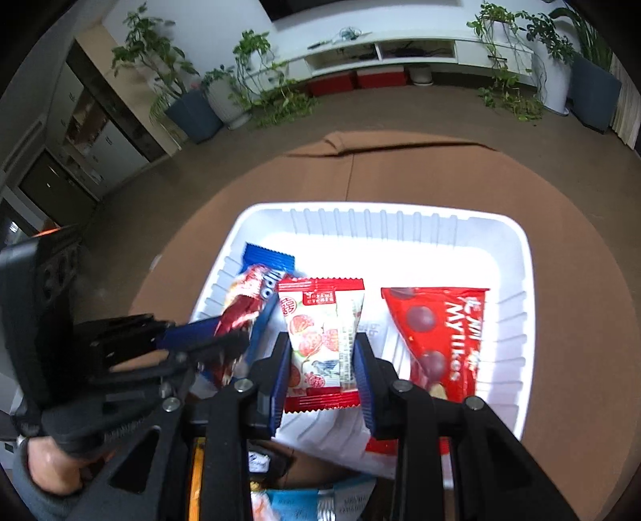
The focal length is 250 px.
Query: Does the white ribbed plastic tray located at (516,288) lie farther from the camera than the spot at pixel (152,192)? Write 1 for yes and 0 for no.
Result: 0
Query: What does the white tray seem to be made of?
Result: Plastic
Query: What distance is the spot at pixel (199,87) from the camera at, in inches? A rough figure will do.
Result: 54 in from the camera.
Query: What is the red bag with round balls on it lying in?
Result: The white tray
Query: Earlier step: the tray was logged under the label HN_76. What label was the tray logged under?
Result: The tray was logged under HN_76.
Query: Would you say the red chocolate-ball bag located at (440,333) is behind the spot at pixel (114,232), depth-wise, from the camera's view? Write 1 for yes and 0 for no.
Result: 0
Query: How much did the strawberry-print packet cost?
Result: I can't tell its price from the photo.
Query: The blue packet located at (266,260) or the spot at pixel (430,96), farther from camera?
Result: It would be the spot at pixel (430,96).
